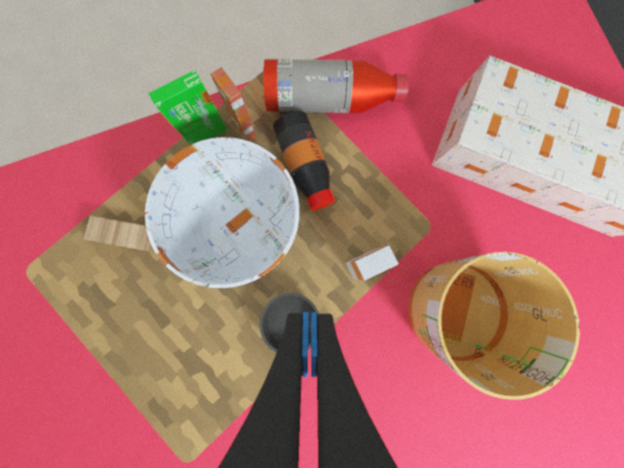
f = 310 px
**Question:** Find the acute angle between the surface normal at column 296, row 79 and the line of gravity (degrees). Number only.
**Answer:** 17

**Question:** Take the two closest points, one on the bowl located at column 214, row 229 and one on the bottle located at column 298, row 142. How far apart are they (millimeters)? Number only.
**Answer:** 15

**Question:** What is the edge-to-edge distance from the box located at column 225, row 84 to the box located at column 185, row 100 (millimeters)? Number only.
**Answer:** 10

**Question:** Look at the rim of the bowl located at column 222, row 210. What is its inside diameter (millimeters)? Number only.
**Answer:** 138

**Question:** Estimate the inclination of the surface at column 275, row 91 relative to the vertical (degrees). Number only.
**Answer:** 47

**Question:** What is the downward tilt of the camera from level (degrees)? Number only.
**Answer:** 83

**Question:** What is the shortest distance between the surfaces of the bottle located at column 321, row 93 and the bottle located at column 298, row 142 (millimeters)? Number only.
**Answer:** 5

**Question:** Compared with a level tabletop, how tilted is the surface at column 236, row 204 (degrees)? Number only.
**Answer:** 0

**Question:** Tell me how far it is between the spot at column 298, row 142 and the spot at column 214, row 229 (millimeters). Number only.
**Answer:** 137

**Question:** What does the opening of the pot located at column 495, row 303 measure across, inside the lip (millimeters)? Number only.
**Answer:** 119

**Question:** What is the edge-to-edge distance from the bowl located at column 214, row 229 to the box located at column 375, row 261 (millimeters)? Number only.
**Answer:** 62

